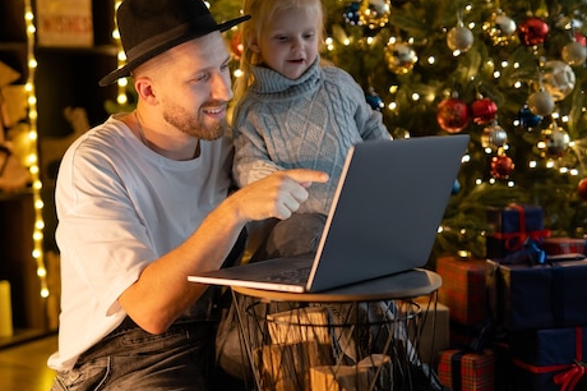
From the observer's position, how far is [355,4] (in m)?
3.60

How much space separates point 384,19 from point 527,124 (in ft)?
1.96

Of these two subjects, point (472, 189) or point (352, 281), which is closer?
point (352, 281)

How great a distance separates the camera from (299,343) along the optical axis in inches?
81.0

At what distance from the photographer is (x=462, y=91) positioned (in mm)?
3655

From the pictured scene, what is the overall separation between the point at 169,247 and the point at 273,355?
1.34ft

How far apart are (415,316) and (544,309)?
1.13 meters

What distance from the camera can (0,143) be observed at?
405 centimetres

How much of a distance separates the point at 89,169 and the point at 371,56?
1.78m

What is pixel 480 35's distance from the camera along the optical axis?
149 inches

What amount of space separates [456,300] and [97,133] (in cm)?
146

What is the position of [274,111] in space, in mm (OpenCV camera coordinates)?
(-46, -206, 2649)

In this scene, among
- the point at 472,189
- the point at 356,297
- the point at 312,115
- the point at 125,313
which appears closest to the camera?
the point at 356,297

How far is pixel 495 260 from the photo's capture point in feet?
10.6

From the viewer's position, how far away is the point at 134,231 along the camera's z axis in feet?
6.93

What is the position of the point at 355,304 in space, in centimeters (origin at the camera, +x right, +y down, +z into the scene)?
(12, 21, 204)

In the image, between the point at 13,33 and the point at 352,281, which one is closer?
the point at 352,281

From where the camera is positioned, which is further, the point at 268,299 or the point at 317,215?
the point at 317,215

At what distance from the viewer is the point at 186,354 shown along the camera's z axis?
7.43ft

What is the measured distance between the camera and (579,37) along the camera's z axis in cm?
384

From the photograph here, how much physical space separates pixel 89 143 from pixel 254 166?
0.41 meters

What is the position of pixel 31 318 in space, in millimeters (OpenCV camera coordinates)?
(-1042, 489, 4263)

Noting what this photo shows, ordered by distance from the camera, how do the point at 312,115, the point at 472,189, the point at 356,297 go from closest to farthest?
the point at 356,297
the point at 312,115
the point at 472,189
